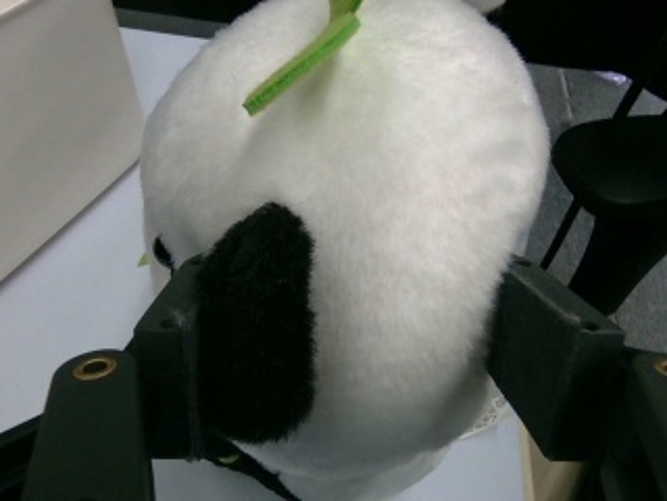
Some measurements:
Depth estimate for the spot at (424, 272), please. 8.3 cm
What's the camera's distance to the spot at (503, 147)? 8.7 cm
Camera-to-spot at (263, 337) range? 8.2 cm
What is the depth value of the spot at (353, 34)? 8.7 cm
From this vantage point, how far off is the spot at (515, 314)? 8.7 cm
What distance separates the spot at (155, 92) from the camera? 39.7 cm
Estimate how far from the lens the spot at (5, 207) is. 25.8 cm
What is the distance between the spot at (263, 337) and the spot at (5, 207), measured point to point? 25.6 cm
